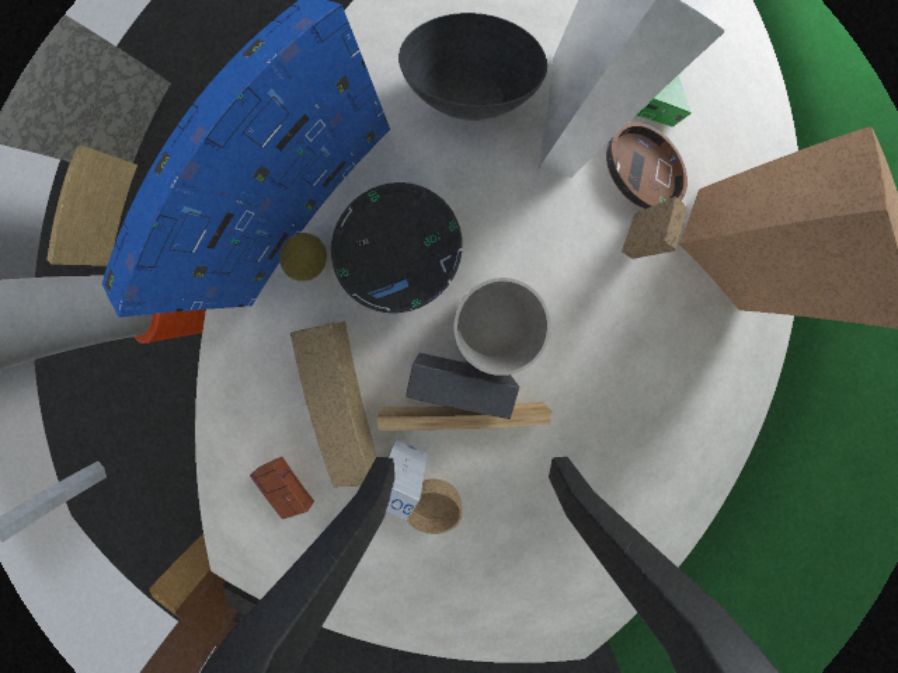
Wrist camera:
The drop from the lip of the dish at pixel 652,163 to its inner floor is 1.4 cm.
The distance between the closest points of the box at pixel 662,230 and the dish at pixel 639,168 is 0.8 cm.
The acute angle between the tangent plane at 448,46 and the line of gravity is 27°.
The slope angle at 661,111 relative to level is 90°.
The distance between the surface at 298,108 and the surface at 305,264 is 11.5 cm.
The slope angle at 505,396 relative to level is 0°.
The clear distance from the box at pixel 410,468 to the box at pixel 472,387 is 5.6 cm.
